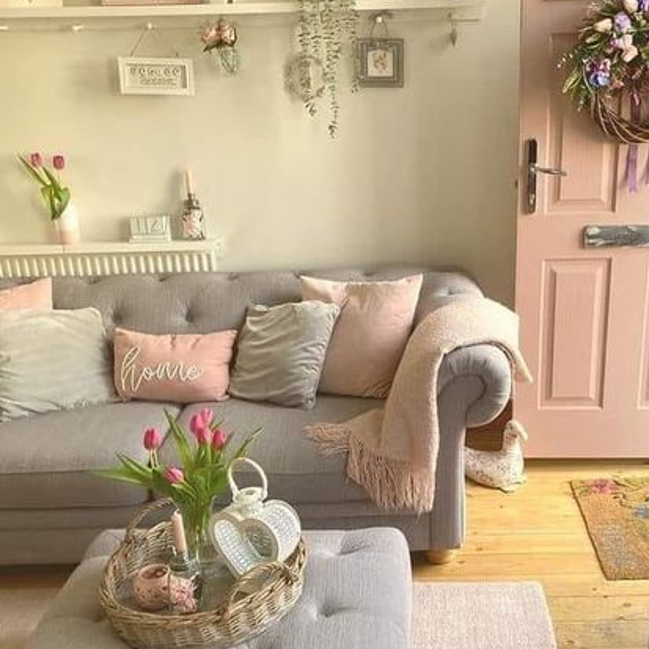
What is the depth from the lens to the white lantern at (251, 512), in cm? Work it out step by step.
Edges: (227, 470), (294, 554)
Actual size across the view: about 22.8 cm
Apparent size = sqrt((294 - 227)^2 + (554 - 470)^2) = 107 px
Focal length: about 780 px
Depth = focal length * actual size / apparent size = 780 * 22.8 / 107 = 166.2 cm
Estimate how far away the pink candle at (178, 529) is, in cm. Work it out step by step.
Edges: (176, 510), (183, 555)
Actual size across the view: about 9.6 cm
Apparent size = sqrt((183 - 176)^2 + (555 - 510)^2) = 46 px
Depth = focal length * actual size / apparent size = 780 * 9.6 / 46 = 162.8 cm
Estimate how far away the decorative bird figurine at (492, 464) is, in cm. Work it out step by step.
Edges: (510, 419), (510, 492)
Actual size across the view: about 27.4 cm
Apparent size = 492 - 419 = 73 px
Depth = focal length * actual size / apparent size = 780 * 27.4 / 73 = 292.8 cm
